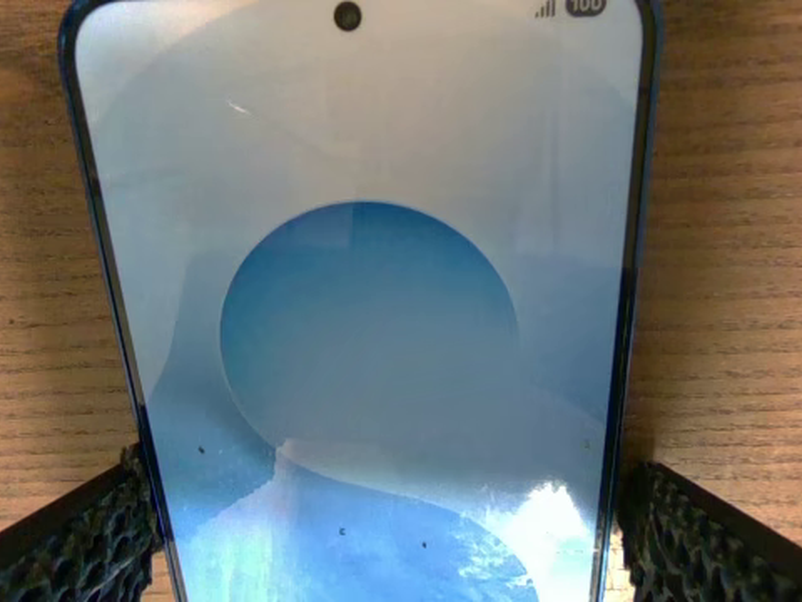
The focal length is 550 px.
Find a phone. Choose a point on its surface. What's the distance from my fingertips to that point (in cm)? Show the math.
Where the fingertips would meet: at (392, 494), depth ≈ 9.5 cm
Phone: at (365, 159), depth ≈ 7.4 cm
Ahead = object depth - fingertip depth = 7.4 - 9.5 = -2.1 cm
Right of the fingertips ≈ -0.3 cm
Down from the fingertips ≈ -5.3 cm
Distance = √(ahead² + right² + down²) = √((-2.1)² + (-0.3)² + (-5.3)²) = 5.7 cm
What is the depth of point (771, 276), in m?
0.084
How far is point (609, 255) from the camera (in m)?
0.077
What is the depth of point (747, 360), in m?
0.088
